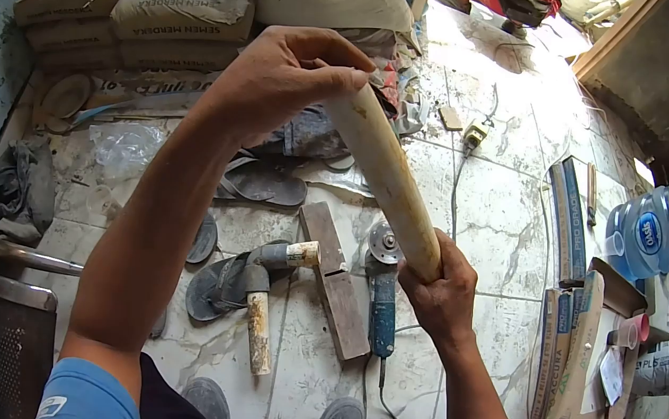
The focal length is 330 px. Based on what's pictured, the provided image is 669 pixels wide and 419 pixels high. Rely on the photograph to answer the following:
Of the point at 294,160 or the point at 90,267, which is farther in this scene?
the point at 294,160

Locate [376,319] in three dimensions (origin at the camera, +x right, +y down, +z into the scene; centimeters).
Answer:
(9.0, 22.7, 65.2)

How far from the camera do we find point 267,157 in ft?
2.380

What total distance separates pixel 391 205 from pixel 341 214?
475 mm

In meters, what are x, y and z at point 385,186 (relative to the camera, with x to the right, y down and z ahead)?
(0.045, -0.020, 0.281)

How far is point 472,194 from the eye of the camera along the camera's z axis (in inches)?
34.31

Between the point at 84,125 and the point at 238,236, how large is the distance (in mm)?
597

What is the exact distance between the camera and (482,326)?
75.3 centimetres

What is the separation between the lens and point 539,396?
2.293ft

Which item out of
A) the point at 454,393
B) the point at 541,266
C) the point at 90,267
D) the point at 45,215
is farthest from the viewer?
the point at 541,266

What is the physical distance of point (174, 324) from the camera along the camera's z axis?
0.616 m

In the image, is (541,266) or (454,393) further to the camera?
(541,266)

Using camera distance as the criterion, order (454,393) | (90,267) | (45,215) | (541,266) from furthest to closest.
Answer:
(541,266), (45,215), (454,393), (90,267)

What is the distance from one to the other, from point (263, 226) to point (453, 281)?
497 millimetres

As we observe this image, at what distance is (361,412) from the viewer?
1.966 ft

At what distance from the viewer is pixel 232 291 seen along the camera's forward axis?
658 mm

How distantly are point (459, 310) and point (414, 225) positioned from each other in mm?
120

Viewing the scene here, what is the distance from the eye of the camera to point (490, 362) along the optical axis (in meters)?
0.727

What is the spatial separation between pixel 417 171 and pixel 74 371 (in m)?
0.839

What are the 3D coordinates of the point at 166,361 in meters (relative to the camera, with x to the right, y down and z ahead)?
(-0.363, 0.330, 0.589)

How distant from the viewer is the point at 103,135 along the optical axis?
0.726 meters

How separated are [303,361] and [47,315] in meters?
0.515
